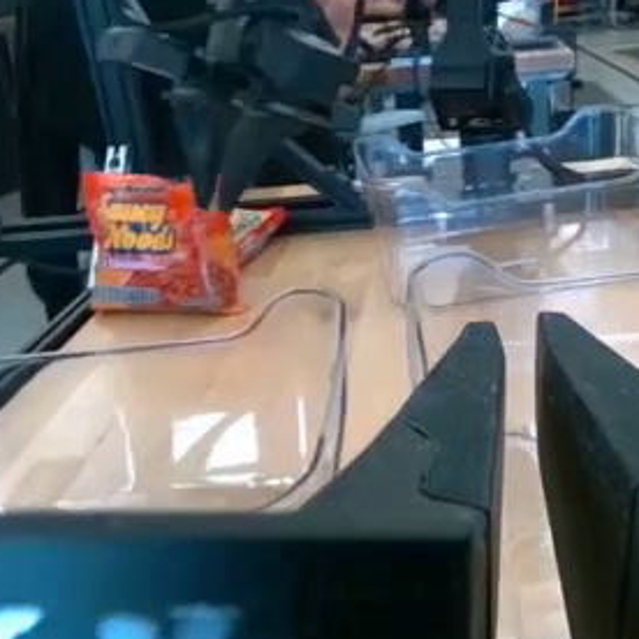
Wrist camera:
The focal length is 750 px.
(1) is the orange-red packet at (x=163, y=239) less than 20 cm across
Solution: Yes
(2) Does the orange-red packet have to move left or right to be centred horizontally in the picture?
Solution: Right
